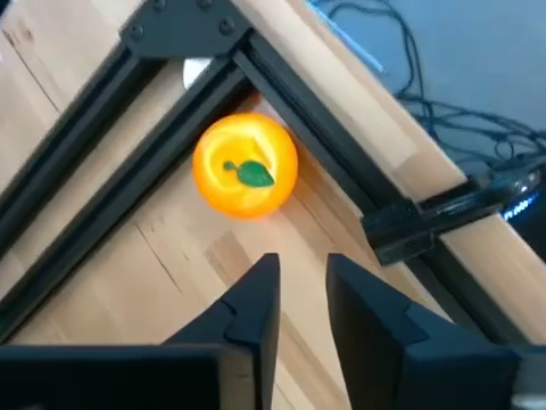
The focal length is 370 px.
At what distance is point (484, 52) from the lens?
825 millimetres

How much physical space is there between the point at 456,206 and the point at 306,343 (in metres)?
0.11

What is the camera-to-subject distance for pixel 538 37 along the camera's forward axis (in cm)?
78.7

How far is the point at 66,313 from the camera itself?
0.27 meters

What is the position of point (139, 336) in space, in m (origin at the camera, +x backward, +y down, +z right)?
(-0.248, 0.089, -0.091)

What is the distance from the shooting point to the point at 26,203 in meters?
0.25

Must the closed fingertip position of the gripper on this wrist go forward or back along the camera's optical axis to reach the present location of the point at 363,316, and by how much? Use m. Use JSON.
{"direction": "back", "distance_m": 0.036}

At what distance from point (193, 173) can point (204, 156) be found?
1.0 cm

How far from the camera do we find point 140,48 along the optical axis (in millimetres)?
205

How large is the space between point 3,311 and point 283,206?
0.22m

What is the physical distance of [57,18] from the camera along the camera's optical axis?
249 mm

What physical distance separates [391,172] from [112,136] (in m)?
0.18

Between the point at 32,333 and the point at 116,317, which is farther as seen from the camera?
the point at 32,333

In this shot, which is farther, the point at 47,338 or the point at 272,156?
the point at 47,338

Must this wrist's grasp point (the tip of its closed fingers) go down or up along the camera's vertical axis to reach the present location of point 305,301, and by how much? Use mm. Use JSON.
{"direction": "down", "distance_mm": 34}

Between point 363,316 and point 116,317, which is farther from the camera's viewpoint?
point 116,317

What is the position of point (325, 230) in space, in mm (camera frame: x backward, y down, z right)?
(-200, 14, 29)

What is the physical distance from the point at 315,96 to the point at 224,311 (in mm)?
134

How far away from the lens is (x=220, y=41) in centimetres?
18.9

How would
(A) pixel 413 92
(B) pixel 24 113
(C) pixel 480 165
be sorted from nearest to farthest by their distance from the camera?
(B) pixel 24 113
(C) pixel 480 165
(A) pixel 413 92

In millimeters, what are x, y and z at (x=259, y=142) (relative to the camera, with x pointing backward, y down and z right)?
(-165, -28, -6)

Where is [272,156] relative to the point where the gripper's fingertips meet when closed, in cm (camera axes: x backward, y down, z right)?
(-5.4, -4.1, -1.1)

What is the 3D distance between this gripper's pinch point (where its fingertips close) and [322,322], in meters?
0.11

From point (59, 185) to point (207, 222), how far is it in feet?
0.38

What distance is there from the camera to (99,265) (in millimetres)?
258

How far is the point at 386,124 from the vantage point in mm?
185

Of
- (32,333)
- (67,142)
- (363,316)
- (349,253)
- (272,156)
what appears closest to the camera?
(363,316)
